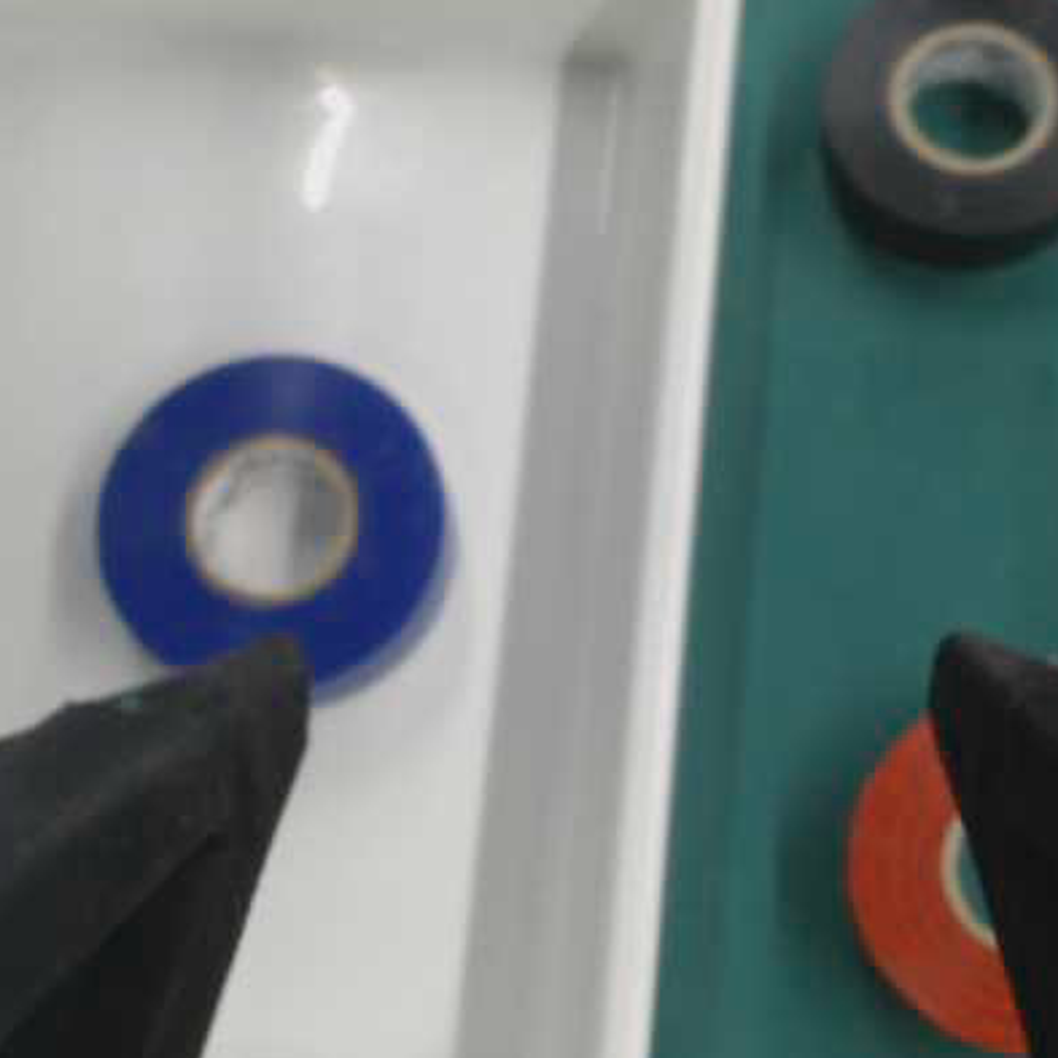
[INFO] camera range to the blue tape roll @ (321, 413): 369 millimeters
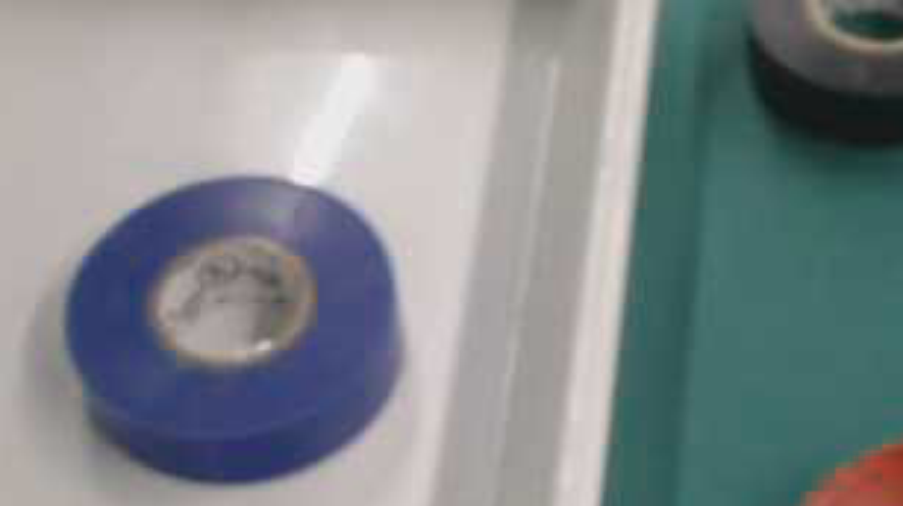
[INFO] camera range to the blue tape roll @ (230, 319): 428 millimeters
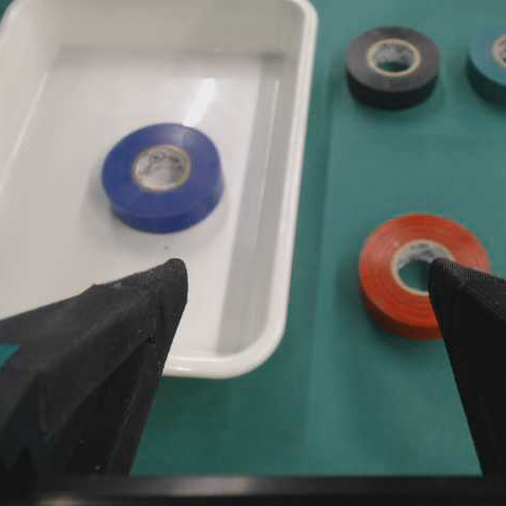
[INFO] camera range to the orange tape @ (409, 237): 392 millimeters
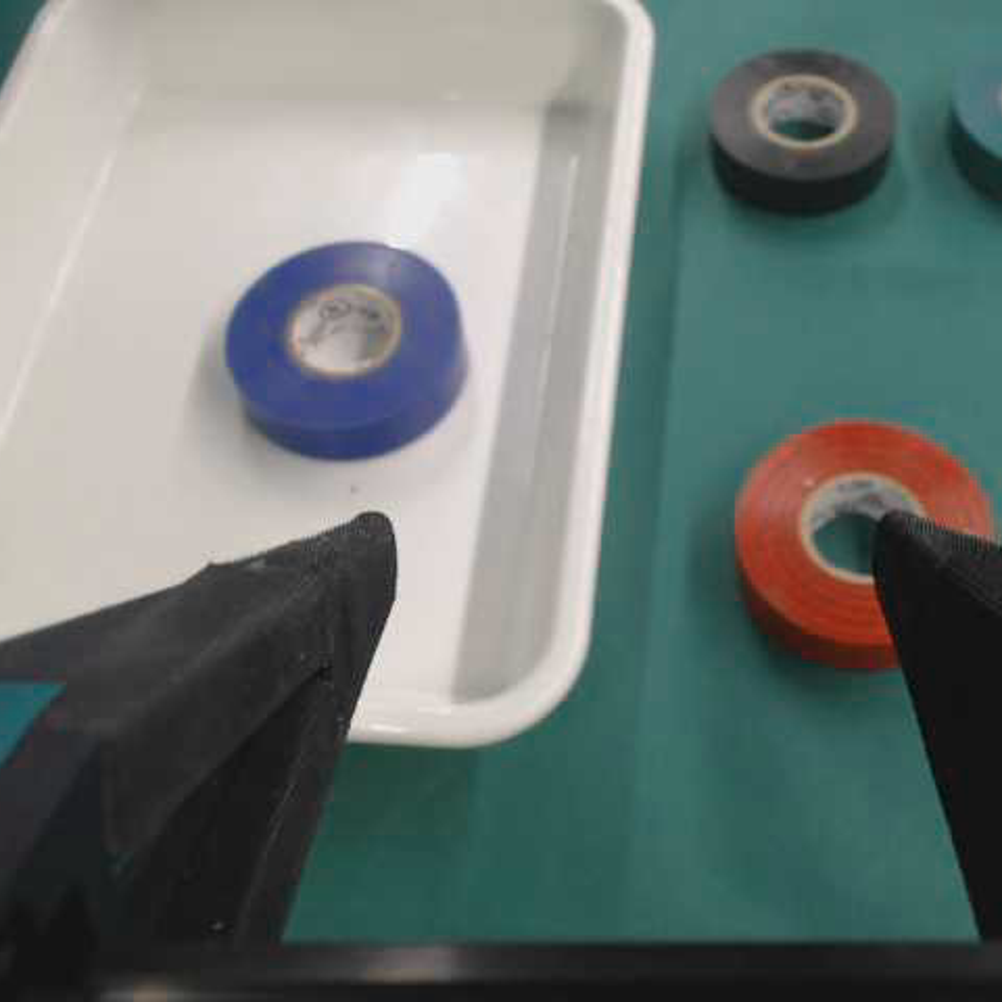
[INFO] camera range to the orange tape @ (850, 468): 396 millimeters
